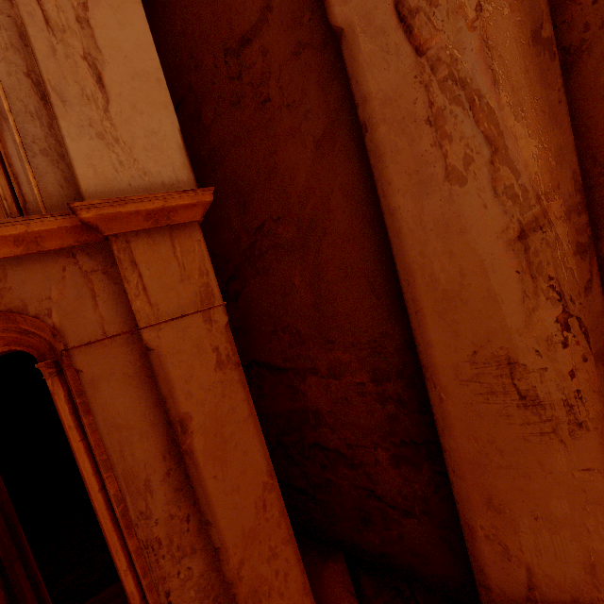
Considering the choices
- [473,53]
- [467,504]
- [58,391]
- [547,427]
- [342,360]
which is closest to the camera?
[473,53]

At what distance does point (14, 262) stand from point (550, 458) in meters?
3.95

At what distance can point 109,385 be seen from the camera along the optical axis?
233 centimetres

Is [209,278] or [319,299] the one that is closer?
[209,278]

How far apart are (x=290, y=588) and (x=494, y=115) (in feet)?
13.3

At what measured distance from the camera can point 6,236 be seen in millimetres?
2006

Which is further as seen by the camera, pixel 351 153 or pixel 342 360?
pixel 342 360

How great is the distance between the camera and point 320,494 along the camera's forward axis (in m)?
4.07

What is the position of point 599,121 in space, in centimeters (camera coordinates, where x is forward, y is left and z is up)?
(183, -180, 109)

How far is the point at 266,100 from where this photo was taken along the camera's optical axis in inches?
122

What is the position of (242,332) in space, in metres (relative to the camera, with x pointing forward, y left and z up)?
(4.20, 0.83, -0.43)

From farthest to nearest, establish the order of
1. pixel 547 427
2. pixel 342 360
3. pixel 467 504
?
pixel 342 360 → pixel 467 504 → pixel 547 427

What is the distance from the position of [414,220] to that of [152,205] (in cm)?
196

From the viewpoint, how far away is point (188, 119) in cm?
381

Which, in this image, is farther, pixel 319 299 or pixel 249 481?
pixel 319 299

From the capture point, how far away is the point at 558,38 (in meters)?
1.84

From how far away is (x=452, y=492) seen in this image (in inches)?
116

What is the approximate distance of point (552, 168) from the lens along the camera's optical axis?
1.71m

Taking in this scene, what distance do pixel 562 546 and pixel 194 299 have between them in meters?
3.29

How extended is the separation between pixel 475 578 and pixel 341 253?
3258 millimetres

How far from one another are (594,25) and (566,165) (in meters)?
0.86

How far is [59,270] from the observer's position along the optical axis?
222 centimetres

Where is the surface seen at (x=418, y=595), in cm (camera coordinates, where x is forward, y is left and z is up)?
(334, -129, -325)
